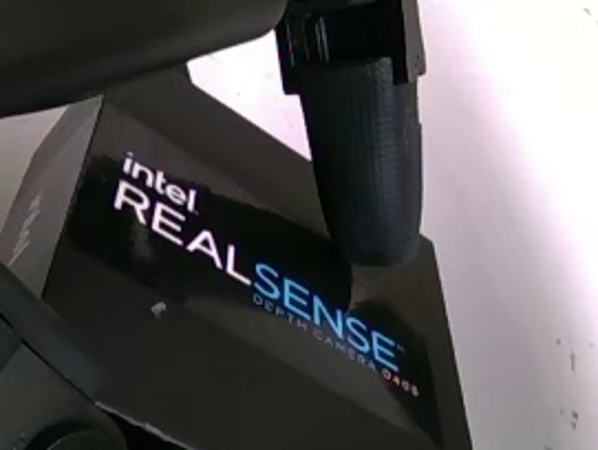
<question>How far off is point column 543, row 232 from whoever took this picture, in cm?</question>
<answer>35 cm</answer>
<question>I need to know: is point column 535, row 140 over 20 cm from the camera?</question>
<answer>Yes</answer>
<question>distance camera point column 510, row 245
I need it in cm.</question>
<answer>33 cm</answer>
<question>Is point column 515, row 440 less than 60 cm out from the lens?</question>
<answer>Yes</answer>
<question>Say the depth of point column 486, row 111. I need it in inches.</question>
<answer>14 in</answer>
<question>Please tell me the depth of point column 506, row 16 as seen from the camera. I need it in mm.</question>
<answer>410 mm</answer>
